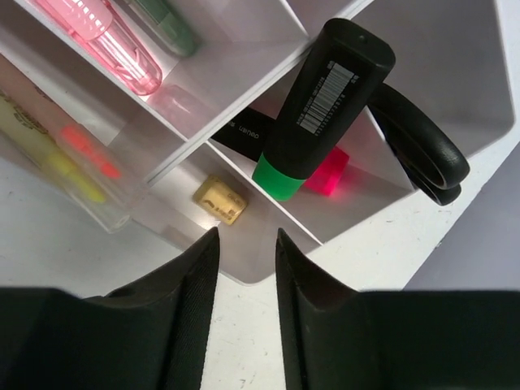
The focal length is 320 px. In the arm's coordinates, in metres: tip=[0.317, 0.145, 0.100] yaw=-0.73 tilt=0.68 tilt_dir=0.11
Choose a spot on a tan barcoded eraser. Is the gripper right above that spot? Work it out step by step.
Tan barcoded eraser: at (214, 195)
Spot straight below the gripper: (191, 180)
Error right in the picture: about 0.012 m
Error up in the picture: about -0.008 m
Picture right, in the arm's axes = (cos(yaw), sin(yaw)) = (cos(-0.73), sin(-0.73)) = (0.745, -0.667)
Picture up, in the arm's axes = (-sin(yaw), cos(yaw)) = (0.667, 0.745)
Move = error right * picture right + error up * picture up = 0.012 * (0.745, -0.667) + (-0.008) * (0.667, 0.745) = (0.004, -0.014) m
Goal = tip + move = (0.317, 0.145) + (0.004, -0.014) = (0.321, 0.131) m
Distance to move = sqrt(0.004^2 + (-0.014)^2) = 0.015 m
Lined up (within 0.02 m)? 0.015 < 0.02, so yes
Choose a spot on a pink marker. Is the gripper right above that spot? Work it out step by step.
Pink marker: at (94, 24)
Spot straight below the gripper: (191, 180)
Error right in the picture: about -0.045 m
Error up in the picture: about 0.092 m
Picture right, in the arm's axes = (cos(yaw), sin(yaw)) = (cos(-0.73), sin(-0.73)) = (0.745, -0.667)
Picture up, in the arm's axes = (-sin(yaw), cos(yaw)) = (0.667, 0.745)
Move = error right * picture right + error up * picture up = -0.045 * (0.745, -0.667) + 0.092 * (0.667, 0.745) = (0.028, 0.099) m
Goal = tip + move = (0.317, 0.145) + (0.028, 0.099) = (0.345, 0.244) m
Distance to move = sqrt(0.028^2 + 0.099^2) = 0.103 m
Lined up (within 0.02 m)? 0.103 >= 0.02, so no
